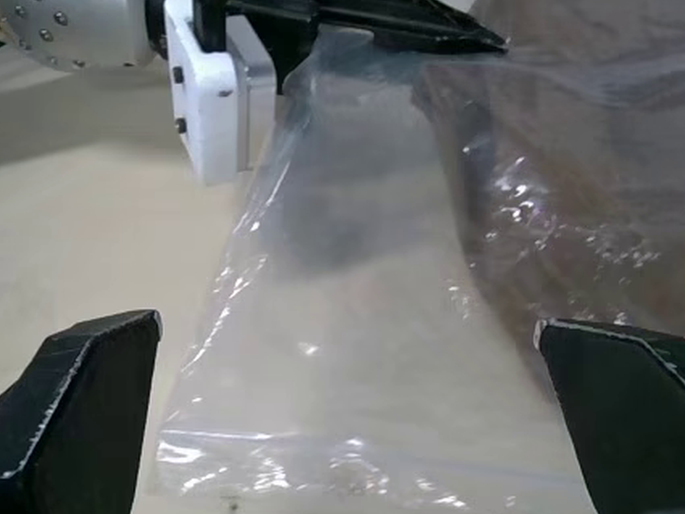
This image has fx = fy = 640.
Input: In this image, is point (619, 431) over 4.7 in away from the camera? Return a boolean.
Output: false
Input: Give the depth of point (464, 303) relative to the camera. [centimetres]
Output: Approximately 20.9 cm.
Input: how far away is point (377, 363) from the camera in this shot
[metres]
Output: Close to 0.207 m.
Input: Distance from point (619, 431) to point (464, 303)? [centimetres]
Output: It's about 13.0 cm.
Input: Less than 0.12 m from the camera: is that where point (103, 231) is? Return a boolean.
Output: false
